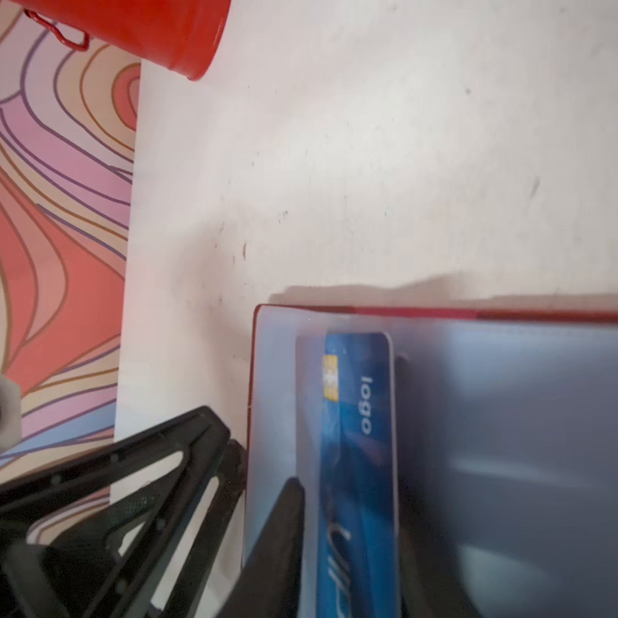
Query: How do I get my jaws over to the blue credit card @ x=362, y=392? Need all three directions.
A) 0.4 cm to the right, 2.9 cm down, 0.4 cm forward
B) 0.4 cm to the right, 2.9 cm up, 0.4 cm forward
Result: B
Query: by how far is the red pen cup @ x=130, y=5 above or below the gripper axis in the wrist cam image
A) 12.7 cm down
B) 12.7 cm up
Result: B
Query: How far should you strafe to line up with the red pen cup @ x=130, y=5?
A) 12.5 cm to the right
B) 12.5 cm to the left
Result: B
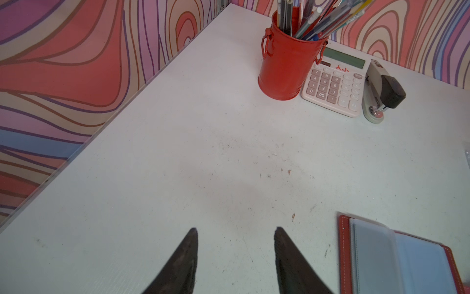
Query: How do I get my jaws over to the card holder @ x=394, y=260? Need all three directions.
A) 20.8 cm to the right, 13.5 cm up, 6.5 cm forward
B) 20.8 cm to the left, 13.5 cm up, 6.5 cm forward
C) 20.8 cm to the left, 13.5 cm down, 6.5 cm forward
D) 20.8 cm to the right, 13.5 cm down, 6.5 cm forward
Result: D
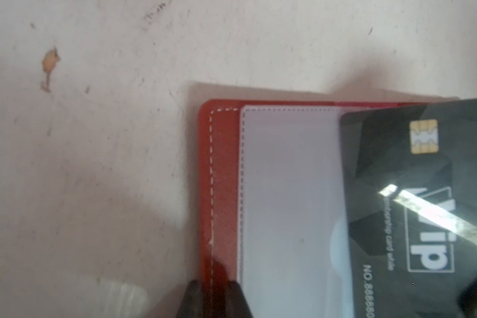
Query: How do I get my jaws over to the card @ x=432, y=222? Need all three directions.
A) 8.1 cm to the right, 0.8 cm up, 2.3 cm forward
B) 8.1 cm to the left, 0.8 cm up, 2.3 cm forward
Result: A
